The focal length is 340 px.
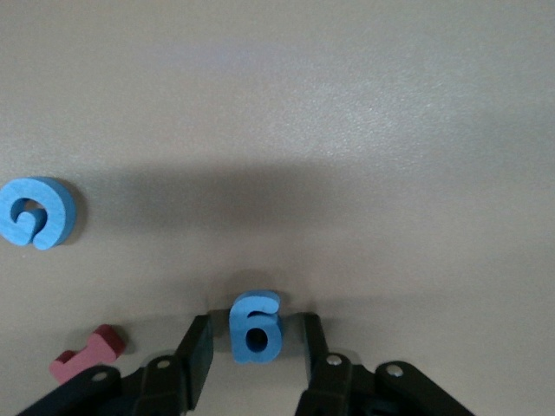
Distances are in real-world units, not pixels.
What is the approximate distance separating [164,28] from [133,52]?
0.02m

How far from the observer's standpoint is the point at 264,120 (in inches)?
5.66

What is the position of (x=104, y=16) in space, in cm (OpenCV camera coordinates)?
(-7.3, -8.1, 13.9)

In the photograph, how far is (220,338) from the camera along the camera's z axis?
16.0 cm

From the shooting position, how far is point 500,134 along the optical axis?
5.59 inches

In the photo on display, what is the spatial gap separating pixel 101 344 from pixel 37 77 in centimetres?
12.2

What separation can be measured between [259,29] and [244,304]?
0.12 meters

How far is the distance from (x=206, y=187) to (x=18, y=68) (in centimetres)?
9.5

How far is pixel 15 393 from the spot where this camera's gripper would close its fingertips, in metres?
0.12

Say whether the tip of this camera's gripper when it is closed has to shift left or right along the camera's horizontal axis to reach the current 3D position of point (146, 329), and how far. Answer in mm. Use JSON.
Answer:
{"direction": "left", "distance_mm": 53}

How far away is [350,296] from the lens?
15.5 cm

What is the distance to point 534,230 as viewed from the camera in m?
0.15

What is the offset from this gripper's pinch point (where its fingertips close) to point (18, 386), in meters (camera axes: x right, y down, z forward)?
(-0.118, 0.028, 0.002)

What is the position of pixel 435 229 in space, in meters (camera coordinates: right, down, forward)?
(0.070, 0.009, 0.149)

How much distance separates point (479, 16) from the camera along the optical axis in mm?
135

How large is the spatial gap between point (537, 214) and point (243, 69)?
14.3cm

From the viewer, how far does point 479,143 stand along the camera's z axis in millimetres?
143

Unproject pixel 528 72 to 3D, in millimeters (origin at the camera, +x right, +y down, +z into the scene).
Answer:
(103, -57, 138)

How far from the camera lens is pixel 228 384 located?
163 millimetres

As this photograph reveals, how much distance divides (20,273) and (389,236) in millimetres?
173

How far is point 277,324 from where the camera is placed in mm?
151

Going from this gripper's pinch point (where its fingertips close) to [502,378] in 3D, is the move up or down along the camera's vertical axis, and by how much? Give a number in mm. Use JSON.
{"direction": "down", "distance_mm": 21}
